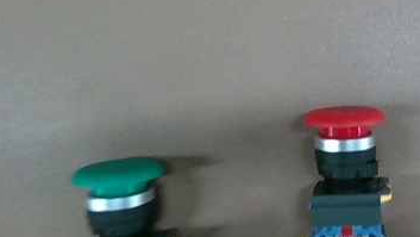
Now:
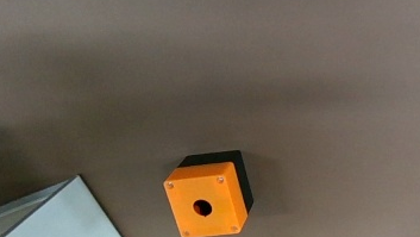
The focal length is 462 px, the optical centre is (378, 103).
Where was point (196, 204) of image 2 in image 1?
out of view
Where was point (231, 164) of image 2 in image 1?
out of view
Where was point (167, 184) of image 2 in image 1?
out of view
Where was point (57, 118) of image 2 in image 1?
out of view
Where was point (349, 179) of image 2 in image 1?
out of view
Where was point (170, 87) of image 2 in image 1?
out of view
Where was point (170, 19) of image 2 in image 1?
out of view
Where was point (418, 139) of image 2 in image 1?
out of view
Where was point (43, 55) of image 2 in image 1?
out of view
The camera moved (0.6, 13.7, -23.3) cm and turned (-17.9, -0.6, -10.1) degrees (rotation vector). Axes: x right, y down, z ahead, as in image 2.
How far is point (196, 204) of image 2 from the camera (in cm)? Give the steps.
Match in image 1: out of view, so can't triangulate
Depth by eye ≈ 53.0 cm
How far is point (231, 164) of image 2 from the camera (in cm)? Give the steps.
Match in image 1: out of view, so can't triangulate
Depth by eye ≈ 53.8 cm
